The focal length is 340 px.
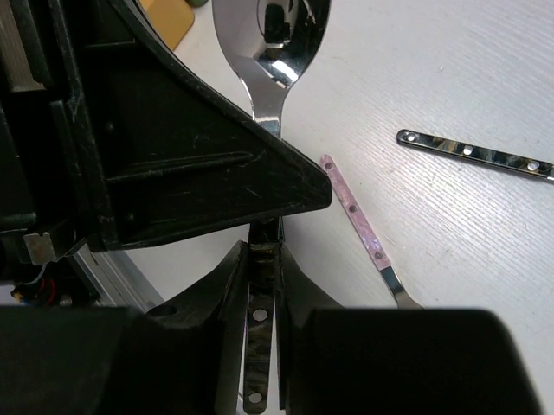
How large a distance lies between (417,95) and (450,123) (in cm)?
3.8

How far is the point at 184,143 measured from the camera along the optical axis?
113mm

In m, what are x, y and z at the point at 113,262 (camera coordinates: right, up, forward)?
(-0.198, -0.060, 0.408)

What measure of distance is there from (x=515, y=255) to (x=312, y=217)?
16.8 centimetres

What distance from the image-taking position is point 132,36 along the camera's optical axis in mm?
98

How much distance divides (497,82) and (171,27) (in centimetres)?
32.9

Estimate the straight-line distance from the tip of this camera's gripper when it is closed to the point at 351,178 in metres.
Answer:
0.19

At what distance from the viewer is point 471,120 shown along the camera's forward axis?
0.932 ft

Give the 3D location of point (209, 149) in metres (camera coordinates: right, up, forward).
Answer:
(-0.023, 0.022, 0.116)

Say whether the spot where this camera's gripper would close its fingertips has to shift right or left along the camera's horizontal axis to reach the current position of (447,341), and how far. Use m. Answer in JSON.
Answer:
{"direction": "right", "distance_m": 0.022}

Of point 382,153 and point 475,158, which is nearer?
point 475,158

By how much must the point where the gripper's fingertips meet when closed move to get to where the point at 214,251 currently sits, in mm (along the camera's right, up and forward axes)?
(-60, -24, 208)

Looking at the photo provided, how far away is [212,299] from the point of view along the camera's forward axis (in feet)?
0.28

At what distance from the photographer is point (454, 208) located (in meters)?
0.28

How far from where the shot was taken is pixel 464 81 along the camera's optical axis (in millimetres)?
288

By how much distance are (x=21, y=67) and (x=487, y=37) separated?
1.094 feet

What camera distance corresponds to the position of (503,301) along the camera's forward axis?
0.872 ft

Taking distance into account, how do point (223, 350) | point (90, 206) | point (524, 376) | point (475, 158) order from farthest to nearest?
point (475, 158)
point (90, 206)
point (223, 350)
point (524, 376)

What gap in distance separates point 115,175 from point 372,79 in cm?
27.7

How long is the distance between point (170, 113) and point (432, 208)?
0.25 m

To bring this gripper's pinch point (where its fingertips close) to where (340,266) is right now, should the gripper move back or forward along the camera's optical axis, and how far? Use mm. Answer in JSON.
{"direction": "forward", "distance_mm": 162}

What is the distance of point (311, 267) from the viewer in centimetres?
32.1

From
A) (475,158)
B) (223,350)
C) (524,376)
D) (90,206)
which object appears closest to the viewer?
(524,376)

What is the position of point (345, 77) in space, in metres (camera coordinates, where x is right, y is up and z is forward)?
(0.066, 0.130, 0.324)

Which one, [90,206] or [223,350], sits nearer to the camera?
[223,350]

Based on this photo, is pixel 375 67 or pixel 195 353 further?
pixel 375 67

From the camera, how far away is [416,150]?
0.974 ft
